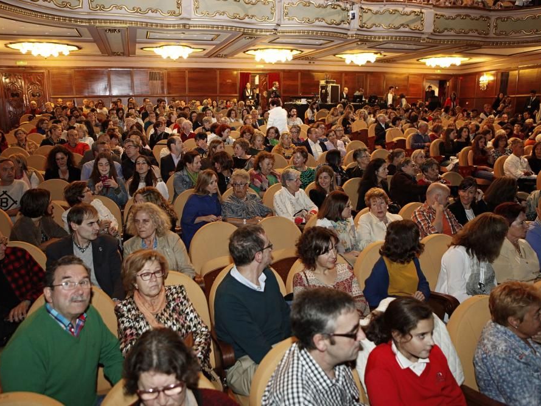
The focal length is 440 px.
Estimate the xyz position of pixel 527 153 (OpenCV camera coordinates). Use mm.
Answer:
(5048, -967, 8619)

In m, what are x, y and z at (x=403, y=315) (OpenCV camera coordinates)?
(0.58, 0.49, 1.90)

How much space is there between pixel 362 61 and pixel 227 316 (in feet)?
47.6

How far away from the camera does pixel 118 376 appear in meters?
2.13

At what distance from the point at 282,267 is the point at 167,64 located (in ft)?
49.4

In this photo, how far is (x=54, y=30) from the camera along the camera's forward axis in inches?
389

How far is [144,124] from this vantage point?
35.9ft

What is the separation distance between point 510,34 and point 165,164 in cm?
1065

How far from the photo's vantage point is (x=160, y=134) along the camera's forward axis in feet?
27.9

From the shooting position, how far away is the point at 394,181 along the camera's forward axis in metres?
5.44

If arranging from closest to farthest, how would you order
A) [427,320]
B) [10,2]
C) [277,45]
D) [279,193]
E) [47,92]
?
1. [427,320]
2. [279,193]
3. [10,2]
4. [277,45]
5. [47,92]

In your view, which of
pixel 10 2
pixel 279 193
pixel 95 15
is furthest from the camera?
pixel 95 15

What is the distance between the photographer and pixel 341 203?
3.65 meters

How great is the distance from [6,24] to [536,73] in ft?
55.4

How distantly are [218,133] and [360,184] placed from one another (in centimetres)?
376

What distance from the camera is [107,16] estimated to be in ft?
27.9

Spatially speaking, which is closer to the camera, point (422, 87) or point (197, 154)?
point (197, 154)

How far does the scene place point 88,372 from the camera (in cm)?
198

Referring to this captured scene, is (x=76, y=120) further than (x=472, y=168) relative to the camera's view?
Yes

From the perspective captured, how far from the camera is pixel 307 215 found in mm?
4604

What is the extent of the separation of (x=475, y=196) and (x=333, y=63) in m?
15.2

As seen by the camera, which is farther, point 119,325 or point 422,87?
point 422,87

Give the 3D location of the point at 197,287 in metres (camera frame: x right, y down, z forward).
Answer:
(-0.44, 0.51, 2.65)
